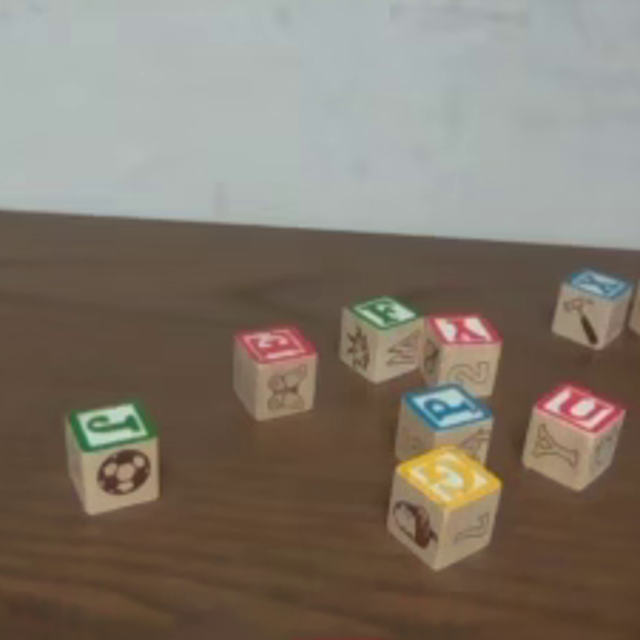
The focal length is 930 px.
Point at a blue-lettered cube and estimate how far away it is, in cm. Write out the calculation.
Location: (448, 419)
Edges: (399, 421), (493, 424)
Apparent size = sqrt((493 - 399)^2 + (424 - 421)^2) = 94 px
True size ≈ 3.9 cm
Depth = focal length * true size / apparent size = 930 * 3.9 / 94 = 38.6 cm
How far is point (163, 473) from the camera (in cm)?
38.8
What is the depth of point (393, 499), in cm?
35.6
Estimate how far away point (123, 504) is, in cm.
36.7
